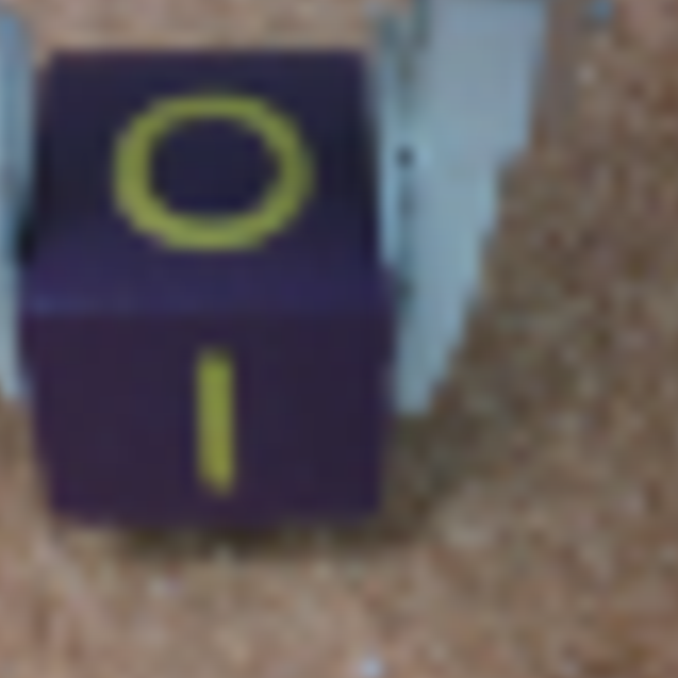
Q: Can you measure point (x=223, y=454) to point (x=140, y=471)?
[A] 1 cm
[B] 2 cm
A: A
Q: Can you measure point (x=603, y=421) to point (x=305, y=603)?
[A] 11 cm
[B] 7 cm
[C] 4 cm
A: C
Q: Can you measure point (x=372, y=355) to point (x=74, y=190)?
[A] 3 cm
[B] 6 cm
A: A
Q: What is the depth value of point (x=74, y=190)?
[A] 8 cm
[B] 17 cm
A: B
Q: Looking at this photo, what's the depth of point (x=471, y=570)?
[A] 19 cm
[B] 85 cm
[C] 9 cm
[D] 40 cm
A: A
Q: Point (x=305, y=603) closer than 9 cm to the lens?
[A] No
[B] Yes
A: A
